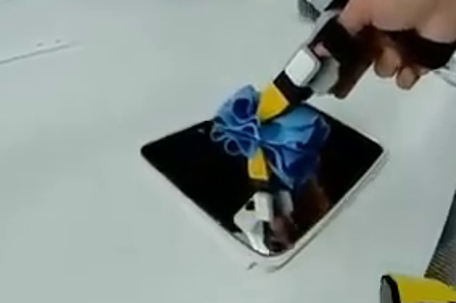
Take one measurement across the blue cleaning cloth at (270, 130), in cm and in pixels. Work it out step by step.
True size ≈ 10.9 cm
Endpoints: (224, 104), (318, 158)
Apparent size = √((318 − 224)² + (158 − 104)²) = 108 px
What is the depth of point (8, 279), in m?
0.209
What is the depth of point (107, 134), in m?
0.362
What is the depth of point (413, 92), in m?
0.533
